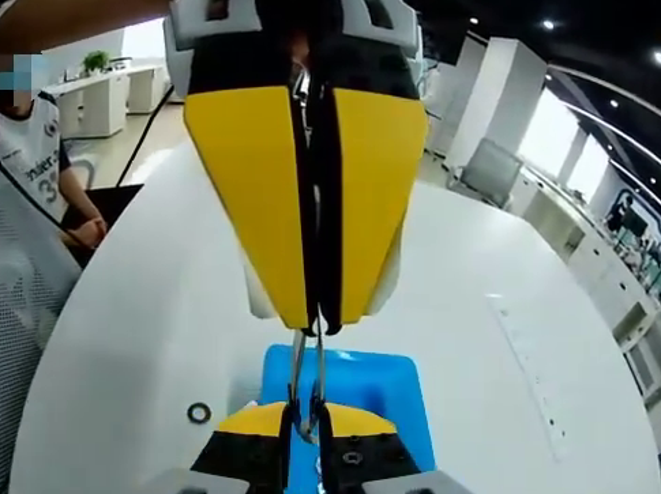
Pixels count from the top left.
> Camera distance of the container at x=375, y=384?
Roughly 9.2 in.
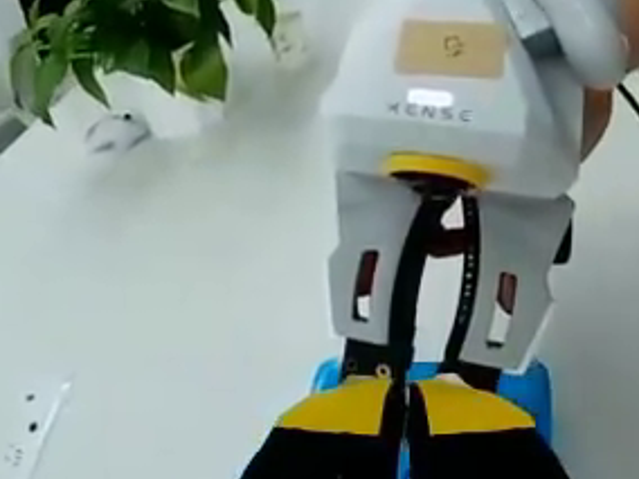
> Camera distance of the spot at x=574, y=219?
Roughly 13.4 in.
